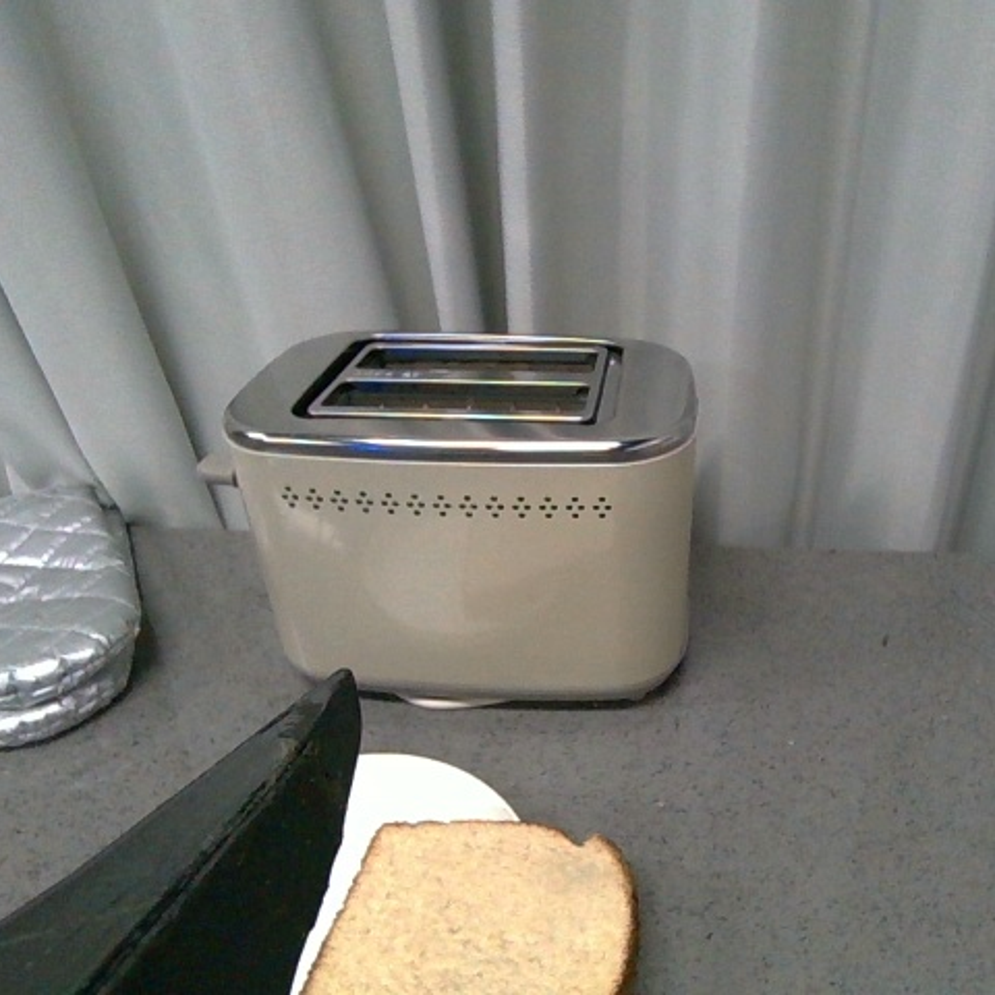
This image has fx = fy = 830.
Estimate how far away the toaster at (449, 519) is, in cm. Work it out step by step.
True size ≈ 23.3 cm
Endpoints: (246, 513), (688, 527)
Size in the image = √((688 - 246)² + (527 - 513)²) = 442 px
Depth = focal length × true size / size in the image = 830 × 23.3 / 442 = 43.8 cm
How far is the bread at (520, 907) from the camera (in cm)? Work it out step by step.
True size ≈ 13.2 cm
Endpoints: (343, 907), (635, 907)
Size in the image = 635 - 343 = 292 px
Depth = focal length × true size / size in the image = 830 × 13.2 / 292 = 37.5 cm
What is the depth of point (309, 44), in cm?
49.1
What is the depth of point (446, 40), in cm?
50.3
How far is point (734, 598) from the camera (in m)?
0.587
